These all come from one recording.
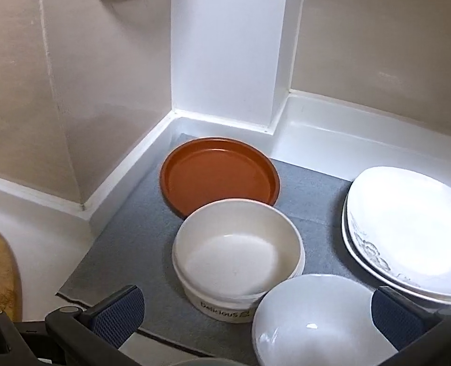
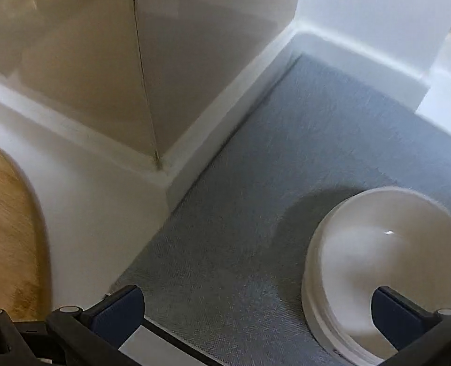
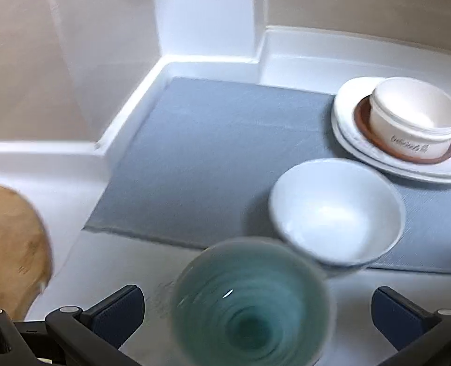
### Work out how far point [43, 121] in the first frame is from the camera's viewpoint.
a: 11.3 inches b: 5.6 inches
a

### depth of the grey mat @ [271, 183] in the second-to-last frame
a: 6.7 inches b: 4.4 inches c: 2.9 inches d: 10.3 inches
d

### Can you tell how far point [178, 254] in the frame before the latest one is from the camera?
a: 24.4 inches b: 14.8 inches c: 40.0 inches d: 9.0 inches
d

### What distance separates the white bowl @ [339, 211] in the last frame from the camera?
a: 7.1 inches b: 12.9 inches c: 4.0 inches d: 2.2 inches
b

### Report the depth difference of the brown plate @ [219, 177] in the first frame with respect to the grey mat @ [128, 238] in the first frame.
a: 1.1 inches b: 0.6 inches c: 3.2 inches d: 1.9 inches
c

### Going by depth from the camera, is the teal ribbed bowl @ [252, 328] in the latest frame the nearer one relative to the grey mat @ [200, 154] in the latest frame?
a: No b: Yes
b

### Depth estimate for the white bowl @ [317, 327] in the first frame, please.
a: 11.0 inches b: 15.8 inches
a

